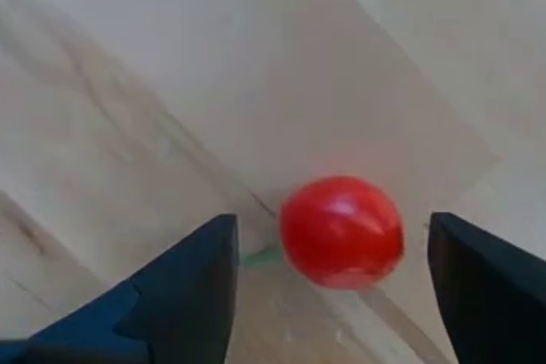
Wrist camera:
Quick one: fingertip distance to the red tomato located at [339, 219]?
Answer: 0.4 inches
